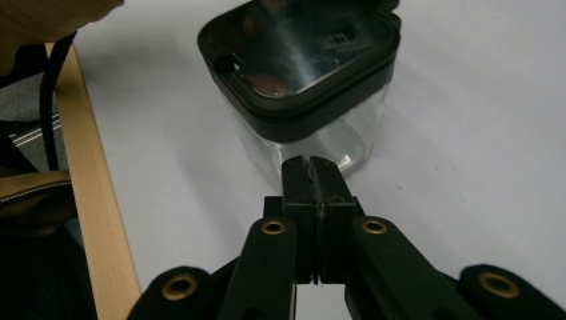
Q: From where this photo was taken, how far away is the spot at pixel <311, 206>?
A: 7.5 centimeters
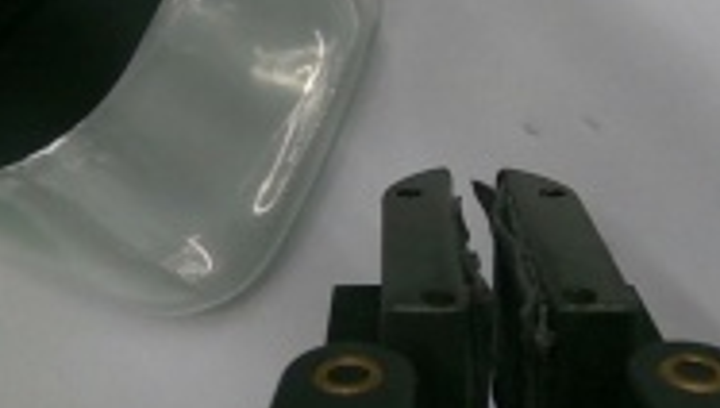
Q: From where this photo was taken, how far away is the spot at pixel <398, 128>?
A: 14.4 centimeters
